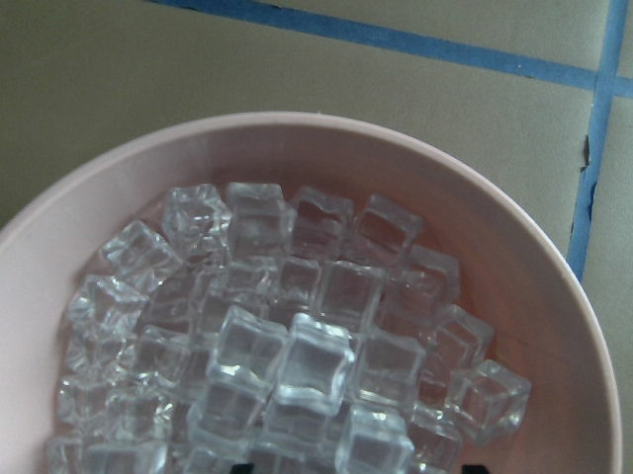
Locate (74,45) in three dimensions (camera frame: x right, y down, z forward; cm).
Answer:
(-11.3, -8.9, 21.3)

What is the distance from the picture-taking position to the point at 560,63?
23.4 cm

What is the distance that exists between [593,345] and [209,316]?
0.417 ft

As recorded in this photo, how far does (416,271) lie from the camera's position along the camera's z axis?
0.583 feet

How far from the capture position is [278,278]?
0.555 feet

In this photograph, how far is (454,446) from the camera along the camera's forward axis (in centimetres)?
17.1

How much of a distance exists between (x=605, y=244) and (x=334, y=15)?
18.2cm

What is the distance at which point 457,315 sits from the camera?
0.596 ft

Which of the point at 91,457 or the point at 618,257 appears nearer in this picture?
the point at 91,457

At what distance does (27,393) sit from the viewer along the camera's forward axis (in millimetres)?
157

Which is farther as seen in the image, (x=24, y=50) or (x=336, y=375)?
(x=24, y=50)

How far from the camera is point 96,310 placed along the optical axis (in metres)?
0.166

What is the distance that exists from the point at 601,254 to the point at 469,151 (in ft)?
0.294

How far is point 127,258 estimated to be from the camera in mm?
163

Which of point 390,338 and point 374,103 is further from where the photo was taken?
point 374,103

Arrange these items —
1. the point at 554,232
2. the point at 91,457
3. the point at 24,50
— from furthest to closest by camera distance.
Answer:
1. the point at 554,232
2. the point at 24,50
3. the point at 91,457

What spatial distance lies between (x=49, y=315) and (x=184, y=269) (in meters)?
0.048

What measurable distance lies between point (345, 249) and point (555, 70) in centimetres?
15.5

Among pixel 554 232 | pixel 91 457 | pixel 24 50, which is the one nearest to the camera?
pixel 91 457

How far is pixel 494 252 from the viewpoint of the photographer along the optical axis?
5.99 inches

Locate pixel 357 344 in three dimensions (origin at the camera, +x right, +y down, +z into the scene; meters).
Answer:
(0.015, 0.040, 0.167)

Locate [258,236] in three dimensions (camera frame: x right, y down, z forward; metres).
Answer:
(-0.022, 0.000, 0.167)

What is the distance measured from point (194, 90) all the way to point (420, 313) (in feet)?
0.479
